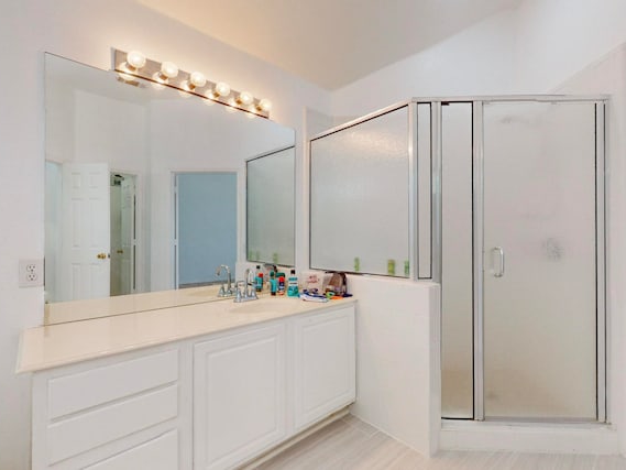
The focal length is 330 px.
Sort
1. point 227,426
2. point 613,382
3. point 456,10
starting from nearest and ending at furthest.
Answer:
point 227,426 → point 613,382 → point 456,10

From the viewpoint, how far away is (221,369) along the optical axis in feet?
5.05

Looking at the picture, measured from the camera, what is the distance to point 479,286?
6.50ft

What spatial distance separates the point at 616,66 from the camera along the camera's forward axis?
5.83 feet

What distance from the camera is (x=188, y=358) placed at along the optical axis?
1.43 meters

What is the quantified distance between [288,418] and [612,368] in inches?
72.6

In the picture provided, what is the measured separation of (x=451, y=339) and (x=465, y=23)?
242 centimetres

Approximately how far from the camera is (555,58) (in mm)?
2245

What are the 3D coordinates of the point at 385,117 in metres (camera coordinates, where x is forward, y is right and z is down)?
(2.24, 0.50, -0.80)

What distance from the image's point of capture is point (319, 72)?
2.71 metres

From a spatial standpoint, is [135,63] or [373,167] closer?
[135,63]

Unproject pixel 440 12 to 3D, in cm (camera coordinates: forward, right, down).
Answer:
(235, 92, -160)

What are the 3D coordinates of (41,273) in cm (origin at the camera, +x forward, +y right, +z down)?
(153, -125, 18)

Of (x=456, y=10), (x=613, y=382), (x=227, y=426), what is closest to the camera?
(x=227, y=426)

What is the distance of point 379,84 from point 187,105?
65.5 inches

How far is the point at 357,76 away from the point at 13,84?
2302 millimetres

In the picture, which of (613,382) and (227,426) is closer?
(227,426)

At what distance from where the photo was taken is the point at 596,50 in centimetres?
192

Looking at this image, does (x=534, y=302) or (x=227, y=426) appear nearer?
(x=227, y=426)

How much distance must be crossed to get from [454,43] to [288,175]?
1.73 meters

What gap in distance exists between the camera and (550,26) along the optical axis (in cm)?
229

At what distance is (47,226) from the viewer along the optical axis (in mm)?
1552

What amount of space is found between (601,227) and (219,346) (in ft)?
7.19
